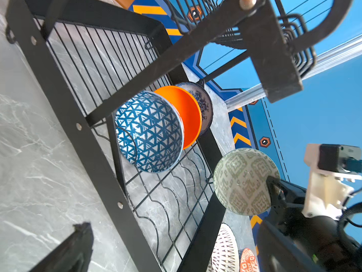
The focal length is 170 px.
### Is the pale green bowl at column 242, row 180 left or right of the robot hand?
right

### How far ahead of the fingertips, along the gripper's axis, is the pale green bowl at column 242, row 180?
about 20.2 cm

